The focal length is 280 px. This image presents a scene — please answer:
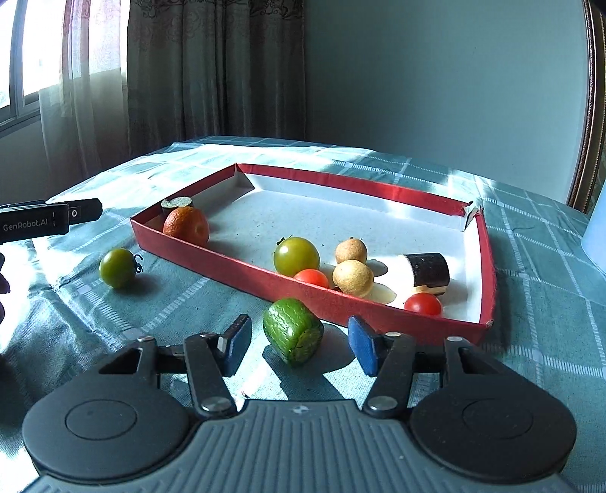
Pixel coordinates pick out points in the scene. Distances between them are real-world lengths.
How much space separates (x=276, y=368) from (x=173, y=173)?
0.424 meters

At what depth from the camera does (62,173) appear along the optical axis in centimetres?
67.4

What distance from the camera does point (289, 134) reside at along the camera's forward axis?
131.7 centimetres

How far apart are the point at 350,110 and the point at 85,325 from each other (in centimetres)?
125.7

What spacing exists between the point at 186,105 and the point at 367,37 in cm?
79.3

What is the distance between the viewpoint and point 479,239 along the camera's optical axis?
0.232 metres

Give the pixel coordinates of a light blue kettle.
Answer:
(596, 235)

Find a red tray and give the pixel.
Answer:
(242,267)

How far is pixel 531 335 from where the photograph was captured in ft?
0.527

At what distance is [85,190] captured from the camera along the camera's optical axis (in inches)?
17.09

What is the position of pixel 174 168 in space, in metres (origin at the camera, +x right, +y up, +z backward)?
(-0.238, 0.158, -0.488)

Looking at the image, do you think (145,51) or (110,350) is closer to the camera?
(110,350)

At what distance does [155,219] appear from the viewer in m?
0.277

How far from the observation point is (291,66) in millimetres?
1162

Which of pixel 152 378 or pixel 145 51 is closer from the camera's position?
pixel 152 378

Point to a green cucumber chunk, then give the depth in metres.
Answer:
(293, 329), 0.149 metres

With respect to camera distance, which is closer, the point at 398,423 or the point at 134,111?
the point at 398,423

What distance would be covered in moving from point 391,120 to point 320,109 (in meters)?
0.370

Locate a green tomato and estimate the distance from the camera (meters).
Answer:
(296, 256), 0.208 meters

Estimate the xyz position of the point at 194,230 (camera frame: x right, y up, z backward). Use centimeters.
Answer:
(-9.2, 1.9, -23.6)

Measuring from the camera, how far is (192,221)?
0.236 meters
